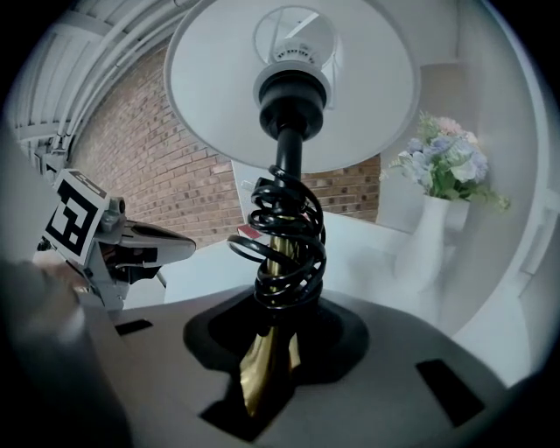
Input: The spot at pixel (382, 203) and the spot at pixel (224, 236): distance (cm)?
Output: 111.2 centimeters
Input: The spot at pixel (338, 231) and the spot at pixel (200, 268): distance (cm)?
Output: 49.3 centimeters
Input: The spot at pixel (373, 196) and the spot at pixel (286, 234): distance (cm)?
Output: 92.4 centimeters
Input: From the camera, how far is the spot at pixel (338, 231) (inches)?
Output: 17.6 inches
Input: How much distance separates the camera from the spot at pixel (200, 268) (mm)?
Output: 394 millimeters
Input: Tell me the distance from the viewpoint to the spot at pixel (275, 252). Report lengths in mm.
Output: 77 millimeters
